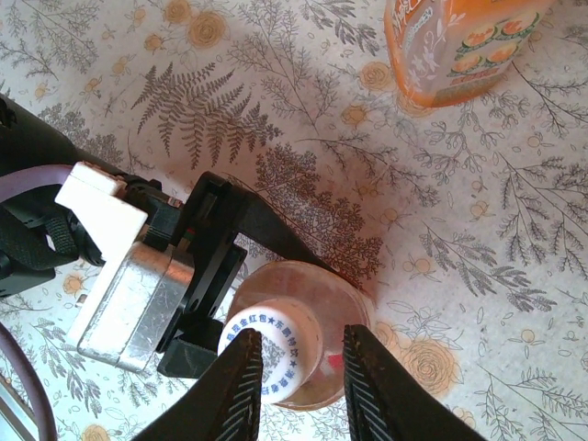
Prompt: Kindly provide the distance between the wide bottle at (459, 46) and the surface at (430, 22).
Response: about 0.022 metres

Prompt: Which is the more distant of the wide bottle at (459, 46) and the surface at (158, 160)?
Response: the surface at (158, 160)

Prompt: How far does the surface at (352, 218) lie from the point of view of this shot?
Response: about 0.297 metres

